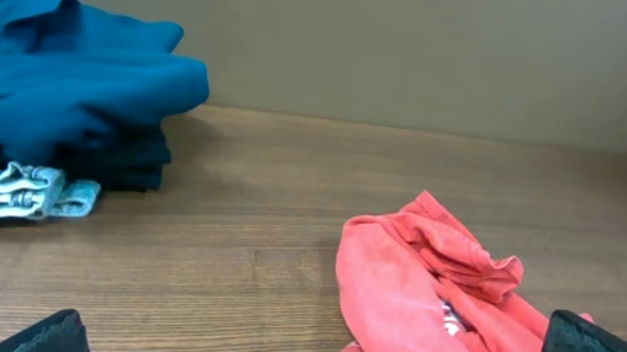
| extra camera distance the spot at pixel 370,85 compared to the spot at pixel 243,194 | 19cm |
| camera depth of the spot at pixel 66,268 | 33cm |
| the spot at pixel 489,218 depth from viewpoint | 52cm |
